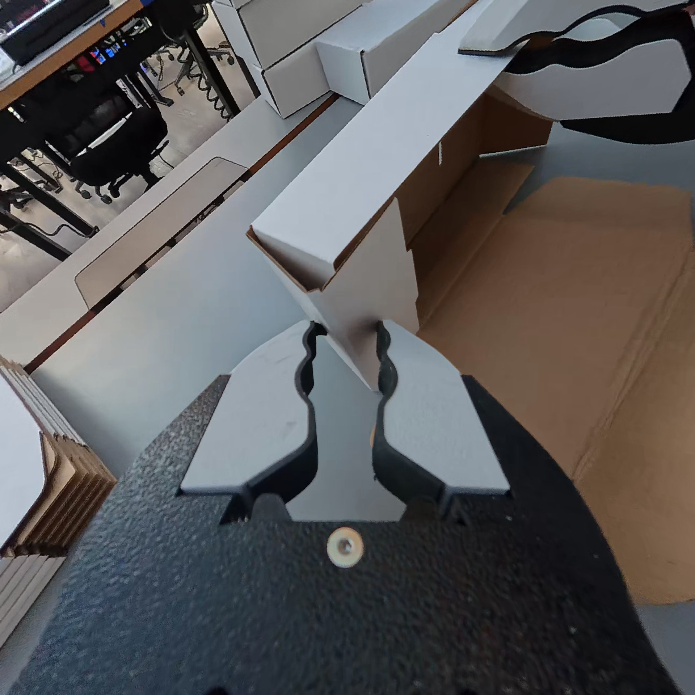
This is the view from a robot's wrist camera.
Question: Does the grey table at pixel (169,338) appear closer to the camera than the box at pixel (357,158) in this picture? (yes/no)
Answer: No

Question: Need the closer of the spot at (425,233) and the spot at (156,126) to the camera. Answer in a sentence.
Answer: The nearer one is the spot at (425,233).

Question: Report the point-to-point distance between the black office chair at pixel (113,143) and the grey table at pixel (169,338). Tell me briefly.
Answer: Best guess: 1.851 m.

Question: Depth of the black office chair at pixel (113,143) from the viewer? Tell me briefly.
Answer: Roughly 1.452 m from the viewpoint.

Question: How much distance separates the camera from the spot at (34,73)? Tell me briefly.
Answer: Estimated at 0.950 m.

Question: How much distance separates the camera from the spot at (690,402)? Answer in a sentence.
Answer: Its depth is about 0.135 m.

